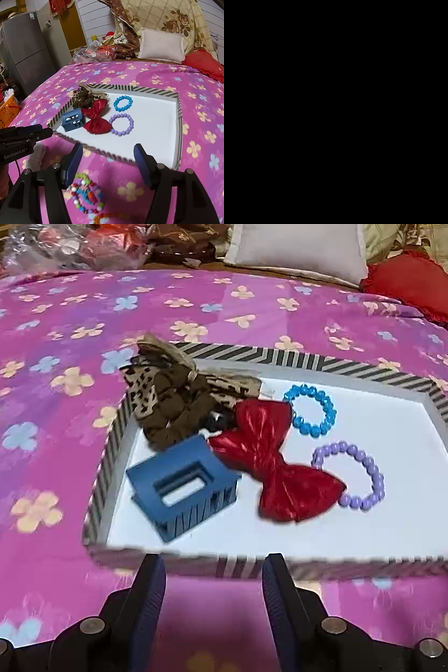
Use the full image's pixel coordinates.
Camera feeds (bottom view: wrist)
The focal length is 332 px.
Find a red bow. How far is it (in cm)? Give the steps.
Location: (272, 461)
Edge pixels: (235, 405), (315, 517)
Span in pixels = √((315 − 235)² + (517 − 405)²) = 138 px
Actual span ≈ 10.8 cm
Distance from the camera = focal length × actual span ÷ span in pixels = 332 × 10.8 ÷ 138 = 26.0 cm
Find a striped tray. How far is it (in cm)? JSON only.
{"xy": [328, 366], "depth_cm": 32.6}
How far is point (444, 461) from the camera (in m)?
0.288
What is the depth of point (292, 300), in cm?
50.3
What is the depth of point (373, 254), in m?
0.783
